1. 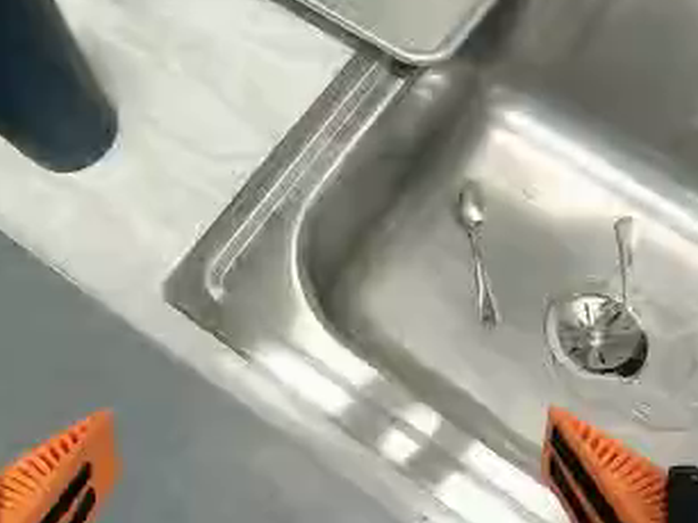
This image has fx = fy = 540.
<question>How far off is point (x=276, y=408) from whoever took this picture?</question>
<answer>~13.6 inches</answer>
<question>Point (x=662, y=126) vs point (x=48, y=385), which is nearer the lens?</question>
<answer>point (x=662, y=126)</answer>
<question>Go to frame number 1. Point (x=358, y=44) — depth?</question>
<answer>~16.7 inches</answer>
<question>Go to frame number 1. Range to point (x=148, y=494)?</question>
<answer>~43.9 inches</answer>
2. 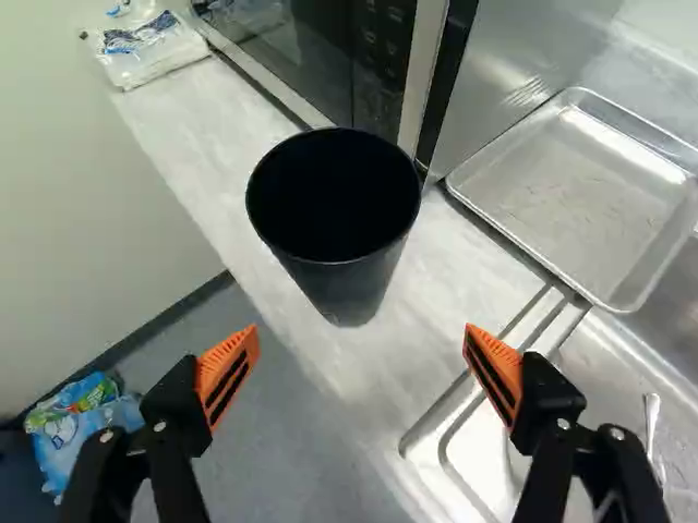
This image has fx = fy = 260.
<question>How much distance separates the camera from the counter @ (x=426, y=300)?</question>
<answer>~11.2 inches</answer>
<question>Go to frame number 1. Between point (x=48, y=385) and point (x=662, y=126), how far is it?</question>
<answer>~48.7 inches</answer>
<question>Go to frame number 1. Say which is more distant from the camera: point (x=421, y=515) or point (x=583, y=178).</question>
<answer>point (x=583, y=178)</answer>
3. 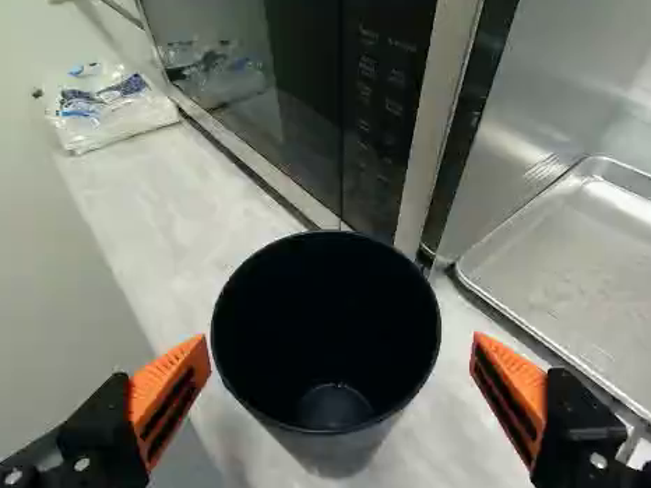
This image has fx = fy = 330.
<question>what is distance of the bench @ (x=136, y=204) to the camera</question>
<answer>~17.6 inches</answer>
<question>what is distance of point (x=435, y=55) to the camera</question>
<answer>~6.4 inches</answer>
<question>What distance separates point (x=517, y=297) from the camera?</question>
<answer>~12.4 inches</answer>
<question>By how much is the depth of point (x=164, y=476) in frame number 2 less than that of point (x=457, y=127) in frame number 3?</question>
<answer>3.7 inches</answer>
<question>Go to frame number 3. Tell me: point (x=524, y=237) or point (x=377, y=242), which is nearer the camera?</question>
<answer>point (x=377, y=242)</answer>
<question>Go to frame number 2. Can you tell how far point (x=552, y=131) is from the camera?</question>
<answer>~15.1 inches</answer>
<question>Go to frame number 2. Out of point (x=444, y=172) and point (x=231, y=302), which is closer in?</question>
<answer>point (x=444, y=172)</answer>
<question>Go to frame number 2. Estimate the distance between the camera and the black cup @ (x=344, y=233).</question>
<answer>~8.8 inches</answer>
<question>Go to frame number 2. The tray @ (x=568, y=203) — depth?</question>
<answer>~12.9 inches</answer>
